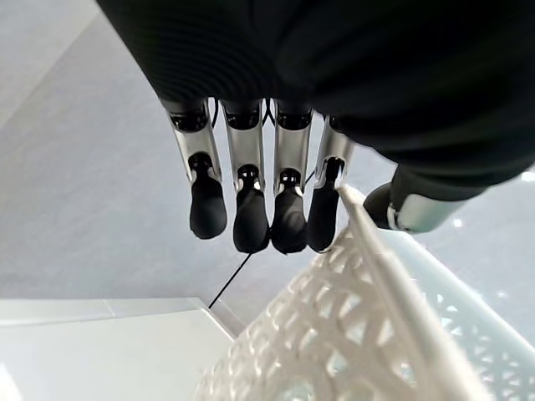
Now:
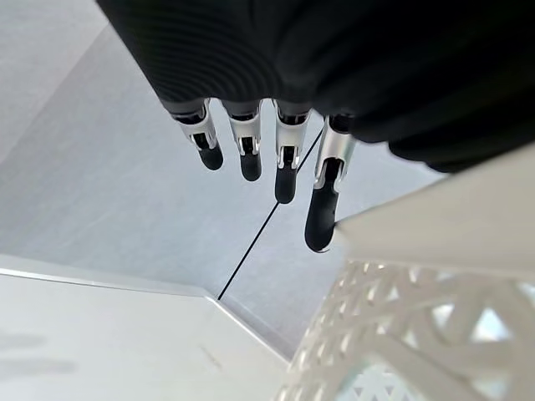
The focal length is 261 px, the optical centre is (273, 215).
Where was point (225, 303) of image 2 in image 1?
[215, 312]
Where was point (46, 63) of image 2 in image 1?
[46, 34]
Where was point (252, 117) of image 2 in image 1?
on the gripper
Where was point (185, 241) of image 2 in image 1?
[184, 247]
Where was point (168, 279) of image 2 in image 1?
[165, 282]
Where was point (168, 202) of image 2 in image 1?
[169, 207]
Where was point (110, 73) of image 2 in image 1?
[114, 55]
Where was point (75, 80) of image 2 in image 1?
[76, 57]
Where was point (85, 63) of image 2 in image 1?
[88, 38]
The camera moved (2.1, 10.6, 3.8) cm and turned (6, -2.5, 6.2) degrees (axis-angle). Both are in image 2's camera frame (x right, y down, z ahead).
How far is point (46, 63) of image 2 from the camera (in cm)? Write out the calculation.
In image 1: (46, 34)
Lens distortion: small
Without the rotation = (46, 34) rotated by (-6, 2.5, -6.2) degrees = (62, 99)
Shift in y = 99 − 63 = 36 px
Pixels from centre = 99 − 215 = -116 px
Depth = (focal length × move down − pixels from centre × move ahead) / shift = (261 × 10.6 − (-116) × 3.8) / 36 = (2766.6 − (-440.8)) / 36 = 3207.4 / 36 = 89.1 cm
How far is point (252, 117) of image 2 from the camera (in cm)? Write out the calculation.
In image 1: it moves with the camera, so can't triangulate
Estimated depth ≈ 17.7 cm
